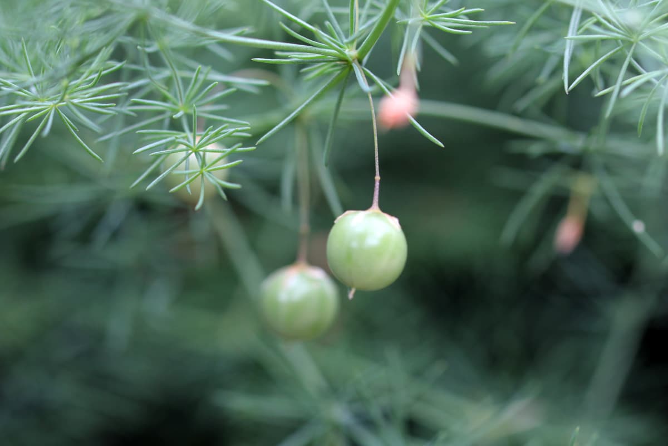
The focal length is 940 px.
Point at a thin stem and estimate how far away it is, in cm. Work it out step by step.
Location: (375, 146)
Edge pixels: (355, 62), (378, 208)
Apparent span = √((378 - 355)² + (208 - 62)²) = 148 px
Real span ≈ 1.3 cm
Distance from the camera = focal length × real span / apparent span = 940 × 1.3 / 148 = 8.3 cm
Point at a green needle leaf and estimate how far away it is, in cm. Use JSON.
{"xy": [334, 121], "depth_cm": 8.3}
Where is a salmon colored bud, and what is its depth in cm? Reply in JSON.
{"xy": [398, 108], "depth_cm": 10.1}
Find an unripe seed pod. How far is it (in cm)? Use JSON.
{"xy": [367, 249], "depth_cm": 8.4}
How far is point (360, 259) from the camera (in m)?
0.084
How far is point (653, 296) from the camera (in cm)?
13.7
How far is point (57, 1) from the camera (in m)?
0.088
